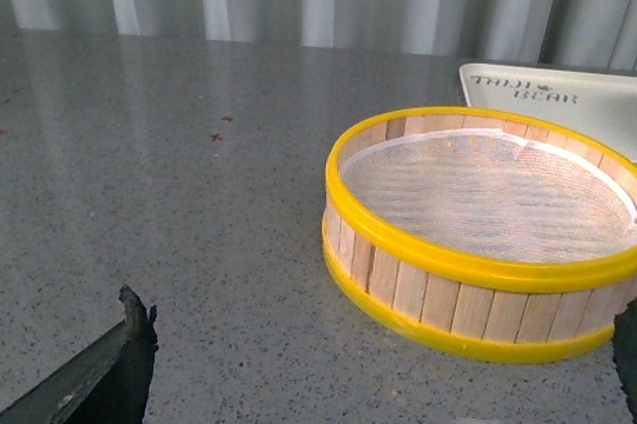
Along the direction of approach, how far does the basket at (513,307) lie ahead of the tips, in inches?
Roughly 5.8 inches.
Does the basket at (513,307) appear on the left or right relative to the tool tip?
My answer: right.
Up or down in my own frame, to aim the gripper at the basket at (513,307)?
Move down.
